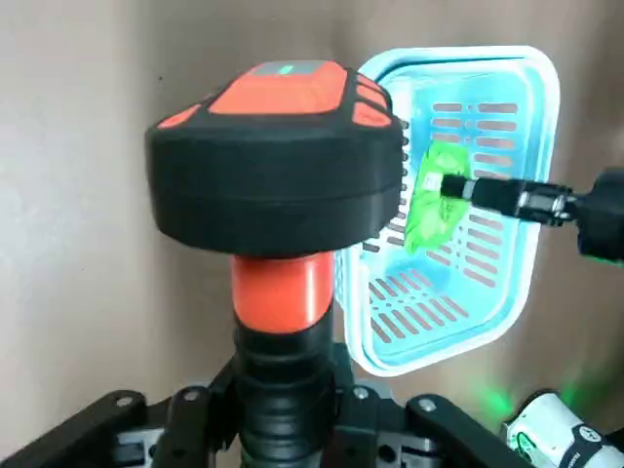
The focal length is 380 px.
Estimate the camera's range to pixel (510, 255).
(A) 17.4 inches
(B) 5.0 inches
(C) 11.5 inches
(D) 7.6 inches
(A)

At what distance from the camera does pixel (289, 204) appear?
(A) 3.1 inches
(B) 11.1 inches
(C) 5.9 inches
(A)

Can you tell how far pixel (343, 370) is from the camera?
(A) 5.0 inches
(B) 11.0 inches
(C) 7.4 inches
(A)

